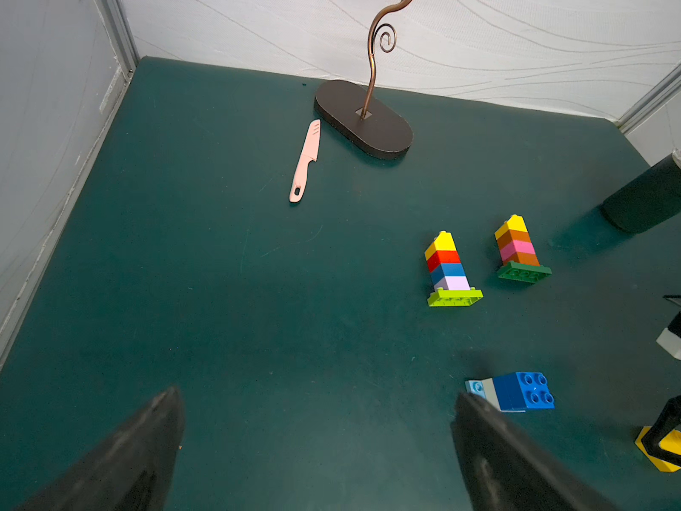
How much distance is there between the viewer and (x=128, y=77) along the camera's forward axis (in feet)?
1.79

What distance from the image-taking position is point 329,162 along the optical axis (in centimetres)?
49.6

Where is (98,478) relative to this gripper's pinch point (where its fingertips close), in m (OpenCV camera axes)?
(-0.048, 0.000, -0.034)

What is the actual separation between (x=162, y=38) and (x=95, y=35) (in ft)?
0.36

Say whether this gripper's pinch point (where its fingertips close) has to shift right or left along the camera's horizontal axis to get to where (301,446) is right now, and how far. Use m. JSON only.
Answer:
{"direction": "left", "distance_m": 0.033}

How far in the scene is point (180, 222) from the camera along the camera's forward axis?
1.259 ft

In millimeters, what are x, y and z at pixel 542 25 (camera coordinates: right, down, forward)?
(392, -421, 580)

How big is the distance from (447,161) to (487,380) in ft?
1.21

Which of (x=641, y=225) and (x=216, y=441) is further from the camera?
(x=641, y=225)

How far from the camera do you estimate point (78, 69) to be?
0.42 m

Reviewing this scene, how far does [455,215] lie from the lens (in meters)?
0.50

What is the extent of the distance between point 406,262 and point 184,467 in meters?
0.34

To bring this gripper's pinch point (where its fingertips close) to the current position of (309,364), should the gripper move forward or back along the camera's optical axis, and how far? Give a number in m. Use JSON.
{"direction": "forward", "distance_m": 0.238}

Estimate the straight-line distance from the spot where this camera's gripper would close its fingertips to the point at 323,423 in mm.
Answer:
246

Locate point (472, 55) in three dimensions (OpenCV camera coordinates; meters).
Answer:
(0.273, -0.391, 0.611)

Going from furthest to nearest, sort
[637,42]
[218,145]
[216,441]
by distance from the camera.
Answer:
[637,42] → [218,145] → [216,441]

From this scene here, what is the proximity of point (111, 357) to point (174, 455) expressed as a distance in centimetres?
28.3

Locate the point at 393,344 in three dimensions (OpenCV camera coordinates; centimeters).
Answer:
(6.4, 10.4, 36.7)

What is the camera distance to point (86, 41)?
43.2cm

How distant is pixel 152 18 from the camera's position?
49.6 cm

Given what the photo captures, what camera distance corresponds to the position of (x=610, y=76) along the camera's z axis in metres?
0.68

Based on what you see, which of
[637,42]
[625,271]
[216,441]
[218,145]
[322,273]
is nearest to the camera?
[216,441]

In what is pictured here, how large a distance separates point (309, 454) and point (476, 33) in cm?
72.8

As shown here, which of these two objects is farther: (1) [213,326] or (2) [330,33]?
(2) [330,33]

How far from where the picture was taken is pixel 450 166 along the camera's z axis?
556 mm

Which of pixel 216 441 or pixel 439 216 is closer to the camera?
pixel 216 441

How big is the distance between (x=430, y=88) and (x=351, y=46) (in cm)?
20.6
